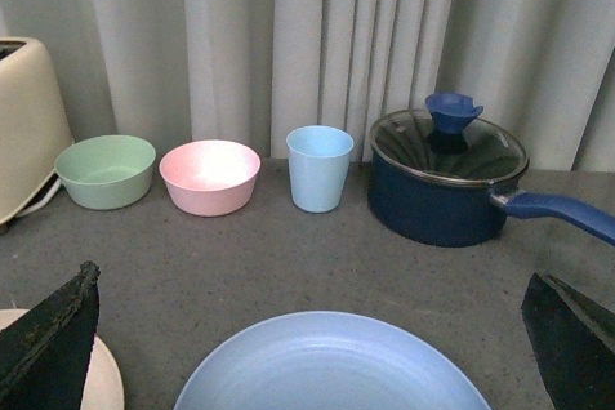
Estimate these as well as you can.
Question: I'd like to know the vertical offset, gripper frame, from my fingers' line to the light blue plate @ (337, 400). (in cm)
Answer: 26.6 cm down

Question: The light blue plate @ (337, 400) sideways from the fingers: how far? (in cm)
Answer: 4.4 cm right

Question: How much does the wrist need to advance for the fingertips to be even with the light blue plate @ (337, 400)? (in cm)
Answer: 16.8 cm

